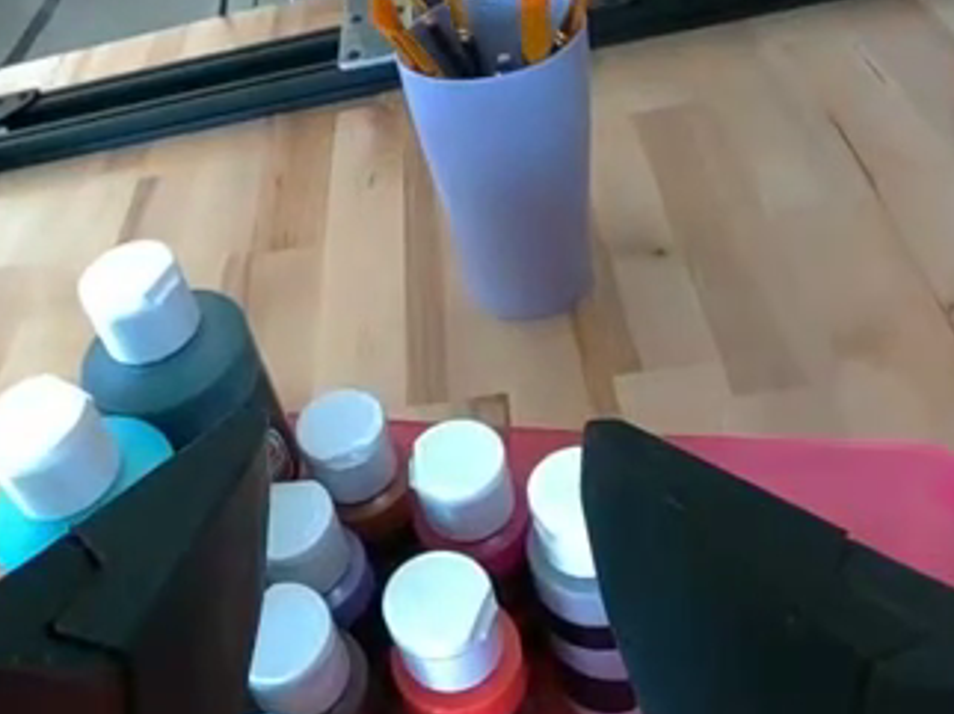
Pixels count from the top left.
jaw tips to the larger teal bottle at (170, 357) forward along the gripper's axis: 14 cm
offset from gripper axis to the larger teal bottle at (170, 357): left 6 cm; down 5 cm
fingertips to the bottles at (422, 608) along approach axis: 9 cm
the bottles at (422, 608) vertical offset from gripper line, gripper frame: down 9 cm
